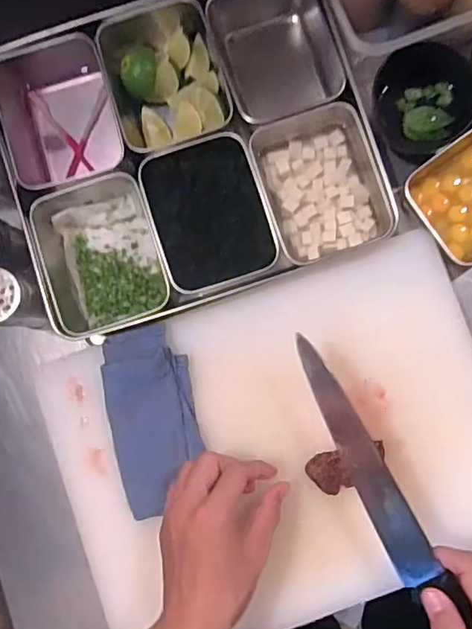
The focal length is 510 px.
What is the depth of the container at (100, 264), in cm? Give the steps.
Endpoints: (78, 183), (121, 328)
True size ~ 14.8 cm
Size in the image = sqrt((121 - 78)**2 + (328 - 183)**2) = 151 px
Depth = focal length * true size / size in the image = 510 * 14.8 / 151 = 50.0 cm
